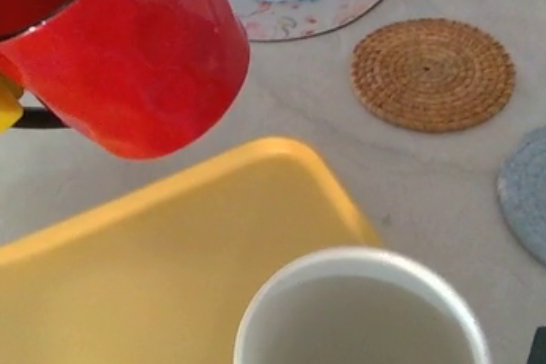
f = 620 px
Should a rope on the red cup be pulled rightwards to centre it in the frame?
(A) no
(B) yes
(B)
Looking at a transparency of this image from the side where it reads correctly, is the woven coaster @ (435, 72) to the left or right?
(A) right
(B) left
(A)
